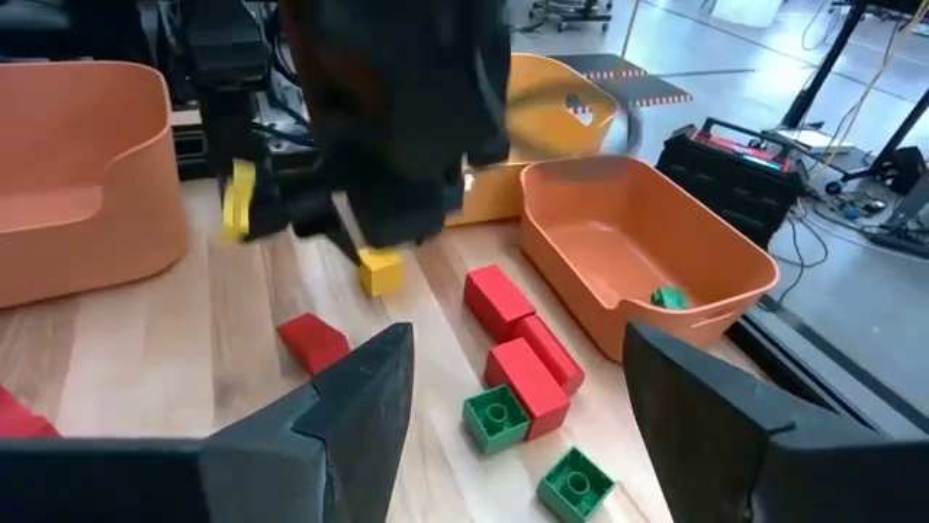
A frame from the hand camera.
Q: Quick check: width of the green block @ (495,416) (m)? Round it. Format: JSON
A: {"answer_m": 0.04}
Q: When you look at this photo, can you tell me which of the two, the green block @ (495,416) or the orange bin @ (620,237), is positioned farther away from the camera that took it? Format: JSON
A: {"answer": "orange bin"}
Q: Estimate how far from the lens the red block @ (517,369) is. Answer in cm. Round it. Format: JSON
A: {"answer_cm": 32}
